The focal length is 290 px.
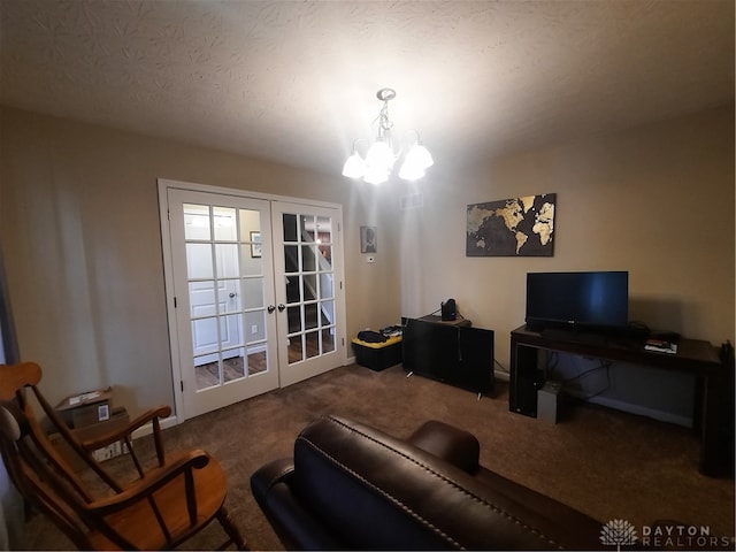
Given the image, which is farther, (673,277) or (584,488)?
(673,277)

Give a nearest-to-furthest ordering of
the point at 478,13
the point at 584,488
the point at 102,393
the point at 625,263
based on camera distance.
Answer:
the point at 478,13, the point at 584,488, the point at 102,393, the point at 625,263

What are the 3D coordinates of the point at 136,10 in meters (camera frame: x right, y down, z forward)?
(-0.91, -1.04, 1.15)

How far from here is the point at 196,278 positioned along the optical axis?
250cm

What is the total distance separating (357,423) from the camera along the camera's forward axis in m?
0.80

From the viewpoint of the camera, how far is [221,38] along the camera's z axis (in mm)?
1310

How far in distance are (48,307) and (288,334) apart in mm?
1774

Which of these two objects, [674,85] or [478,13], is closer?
[478,13]

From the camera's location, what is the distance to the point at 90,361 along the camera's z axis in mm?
2094

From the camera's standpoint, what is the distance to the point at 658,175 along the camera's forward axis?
7.49 ft

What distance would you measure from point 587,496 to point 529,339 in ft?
3.44

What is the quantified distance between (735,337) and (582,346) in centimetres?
100

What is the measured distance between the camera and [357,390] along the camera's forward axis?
2975mm

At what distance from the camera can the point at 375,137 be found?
236 centimetres

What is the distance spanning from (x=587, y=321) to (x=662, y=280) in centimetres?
68

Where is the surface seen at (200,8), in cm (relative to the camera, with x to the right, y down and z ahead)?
(-66, -106, 116)

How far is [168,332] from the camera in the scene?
7.90ft

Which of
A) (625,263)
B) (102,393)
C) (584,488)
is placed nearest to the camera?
(584,488)

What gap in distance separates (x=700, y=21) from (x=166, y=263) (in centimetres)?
341

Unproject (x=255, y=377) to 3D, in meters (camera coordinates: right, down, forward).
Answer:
(-1.11, 1.01, 2.89)

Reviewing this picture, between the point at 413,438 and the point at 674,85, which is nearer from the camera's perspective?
the point at 413,438

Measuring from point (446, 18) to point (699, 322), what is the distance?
107 inches

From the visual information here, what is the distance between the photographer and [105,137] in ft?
6.91
